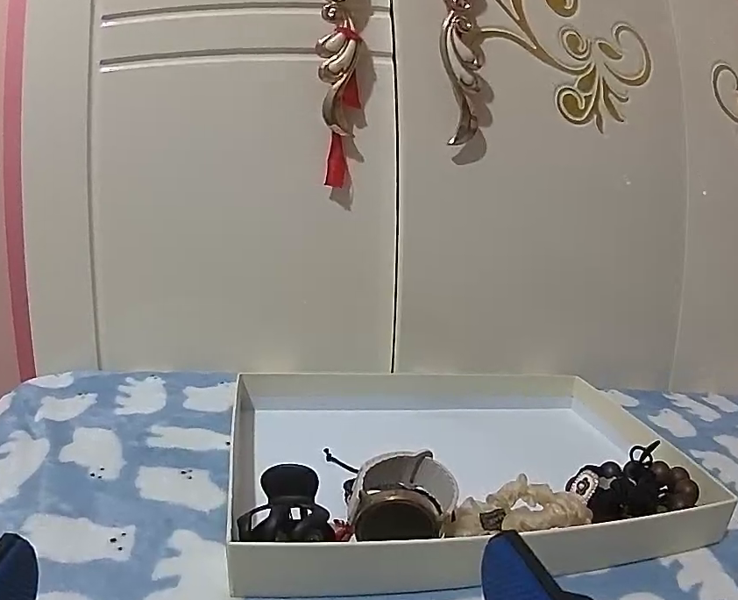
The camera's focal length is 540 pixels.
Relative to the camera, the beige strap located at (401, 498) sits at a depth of 24.9cm.
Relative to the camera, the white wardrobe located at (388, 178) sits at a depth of 54.6cm.
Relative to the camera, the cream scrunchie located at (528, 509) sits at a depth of 27.2cm.
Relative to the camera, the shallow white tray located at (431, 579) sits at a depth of 23.7cm.
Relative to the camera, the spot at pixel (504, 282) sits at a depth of 57.7cm.
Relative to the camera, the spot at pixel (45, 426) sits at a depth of 36.6cm.
